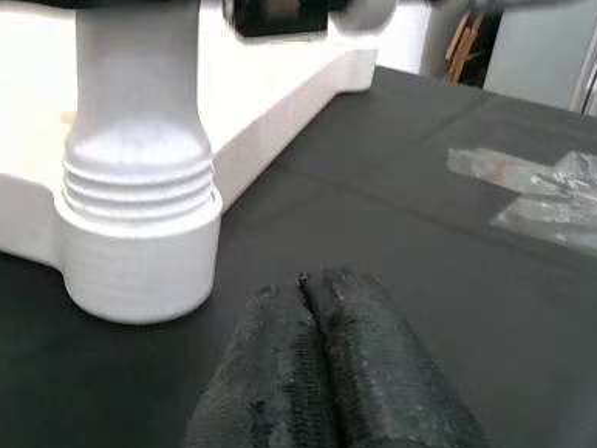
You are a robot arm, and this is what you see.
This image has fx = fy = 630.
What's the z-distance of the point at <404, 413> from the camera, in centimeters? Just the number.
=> 6.3
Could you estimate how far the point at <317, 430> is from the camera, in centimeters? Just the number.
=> 6.3
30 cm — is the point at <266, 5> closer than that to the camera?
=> Yep.
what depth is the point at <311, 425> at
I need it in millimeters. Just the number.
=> 63
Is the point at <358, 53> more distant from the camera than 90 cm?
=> Nope.
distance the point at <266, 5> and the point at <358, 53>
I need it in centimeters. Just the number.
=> 39.1
